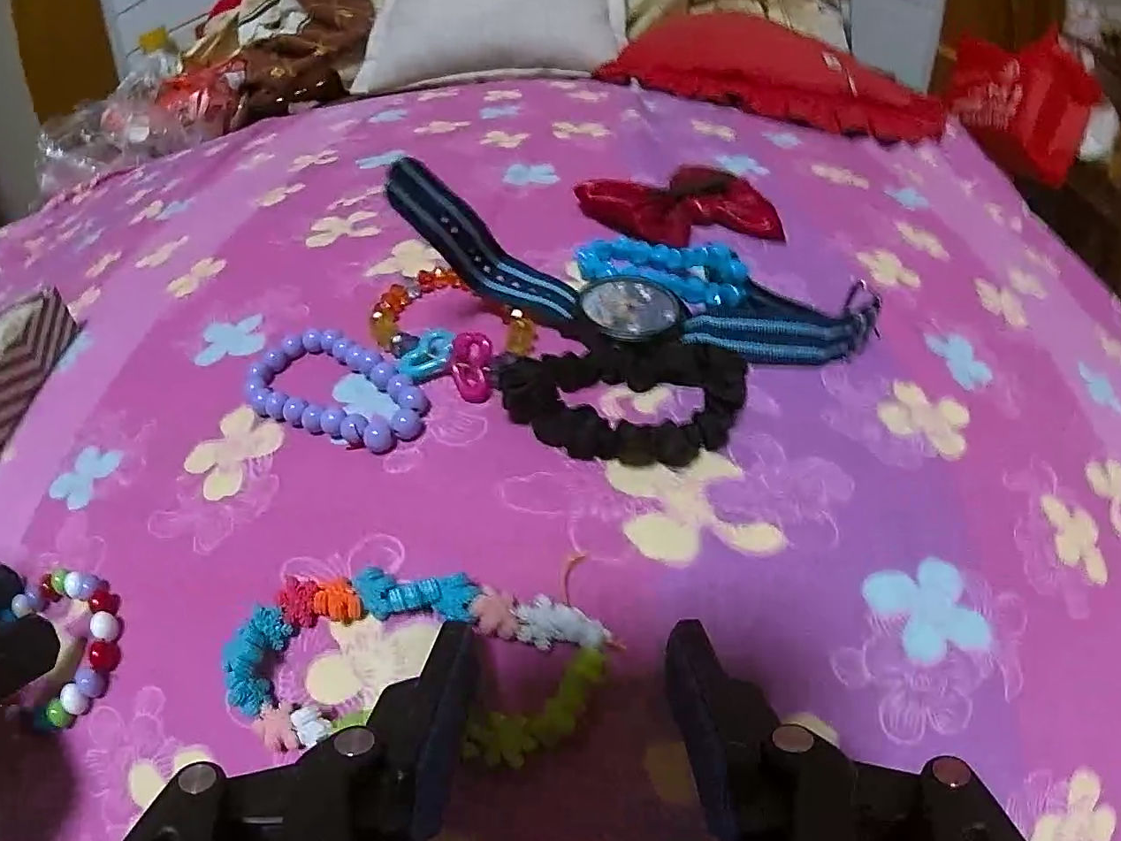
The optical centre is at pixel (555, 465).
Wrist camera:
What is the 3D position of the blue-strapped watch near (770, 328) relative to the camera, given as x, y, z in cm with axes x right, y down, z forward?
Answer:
[7.5, -6.1, 17.9]
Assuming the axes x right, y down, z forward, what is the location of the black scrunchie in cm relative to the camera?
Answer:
[-1.0, -3.4, 16.2]
